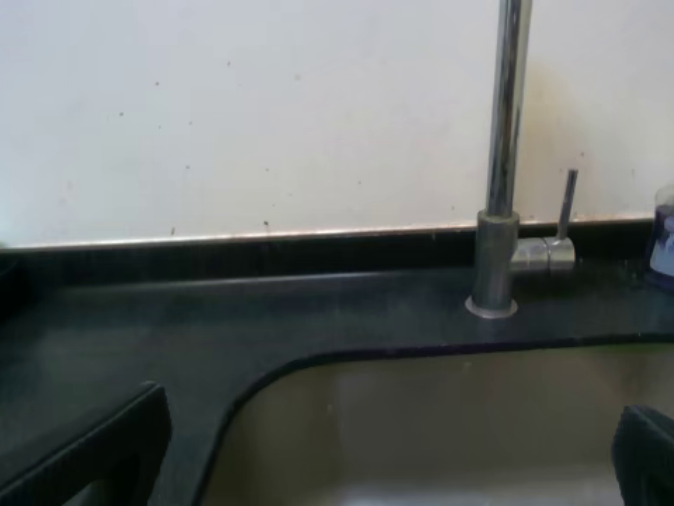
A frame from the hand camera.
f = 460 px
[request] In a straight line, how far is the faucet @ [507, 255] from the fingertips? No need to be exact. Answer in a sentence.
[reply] From the end effector fingertips to the faucet @ [507, 255] it is 32cm.
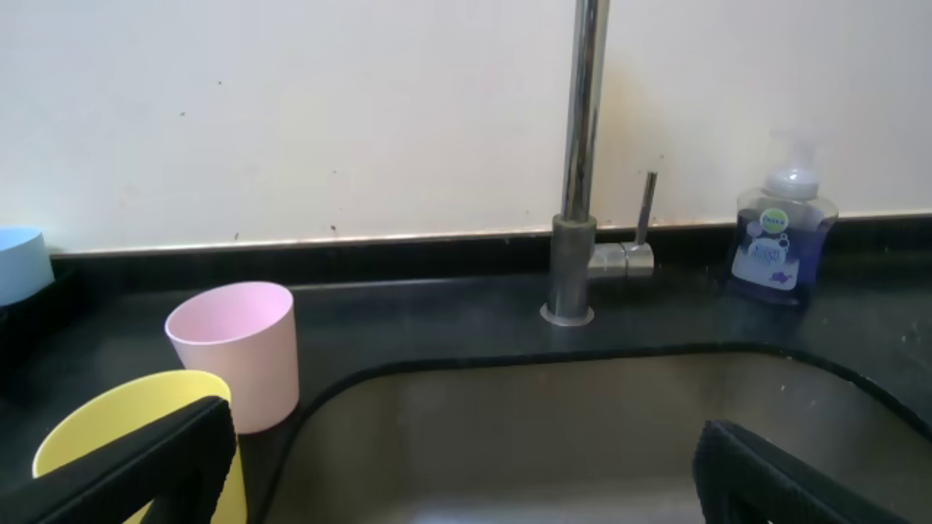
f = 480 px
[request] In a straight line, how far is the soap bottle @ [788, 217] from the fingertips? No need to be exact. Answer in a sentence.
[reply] From the end effector fingertips to the soap bottle @ [788, 217] it is 44cm.
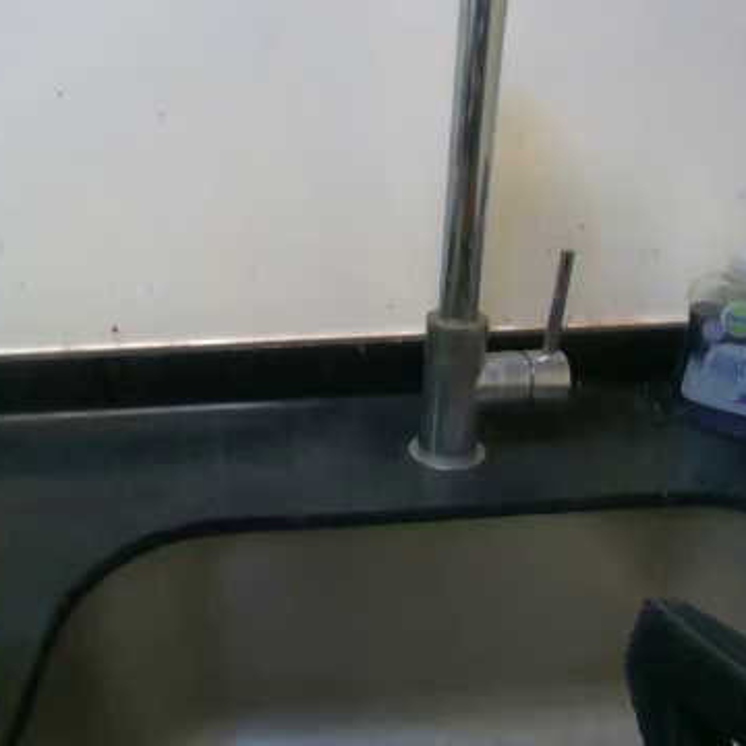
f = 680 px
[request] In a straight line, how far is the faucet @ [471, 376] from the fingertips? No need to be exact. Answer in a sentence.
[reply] From the end effector fingertips to the faucet @ [471, 376] it is 32cm.
